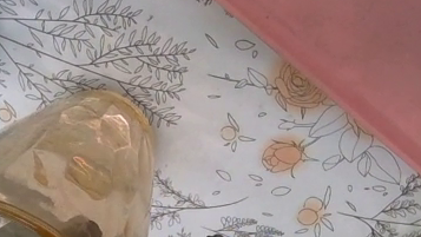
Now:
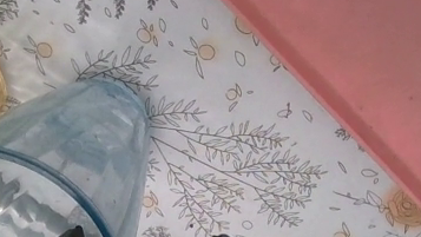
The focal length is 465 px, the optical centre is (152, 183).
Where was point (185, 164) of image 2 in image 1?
[34, 61]
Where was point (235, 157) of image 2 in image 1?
[87, 45]
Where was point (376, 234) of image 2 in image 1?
[269, 123]
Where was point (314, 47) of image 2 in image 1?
out of view
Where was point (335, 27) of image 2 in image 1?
out of view
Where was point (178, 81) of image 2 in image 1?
out of view
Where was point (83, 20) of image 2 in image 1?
out of view
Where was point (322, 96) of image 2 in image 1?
out of view
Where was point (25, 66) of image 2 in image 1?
out of view
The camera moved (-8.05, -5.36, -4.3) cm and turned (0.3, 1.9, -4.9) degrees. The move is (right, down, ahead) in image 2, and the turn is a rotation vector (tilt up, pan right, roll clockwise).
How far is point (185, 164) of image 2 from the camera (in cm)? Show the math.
Same point in image 1: (34, 61)
Lens distortion: small
Corrected for the turn = (34, 61) rotated by (-0.3, -1.9, 4.9) degrees = (29, 52)
Parallax in x = 29 - 185 = -156 px
Pixels from centre = 29 - 152 = -123 px
Depth = (focal length * move right - pixels from centre * move ahead) / parallax = (465 * (-8.05) - (-123) * (-4.3)) / (-156) = (-3743.25 - 528.9) / (-156) = -4272.15 / (-156) = 27.4 cm
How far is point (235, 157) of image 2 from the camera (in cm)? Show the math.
Same point in image 1: (87, 45)
Lens distortion: small
Corrected for the turn = (87, 45) rotated by (-0.3, -1.9, 4.9) degrees = (83, 41)
Parallax in x = 83 - 235 = -152 px
Pixels from centre = 83 - 152 = -69 px
Depth = (focal length * move right - pixels from centre * move ahead) / parallax = (465 * (-8.05) - (-69) * (-4.3)) / (-152) = (-3743.25 - 296.7) / (-152) = -4039.95 / (-152) = 26.6 cm
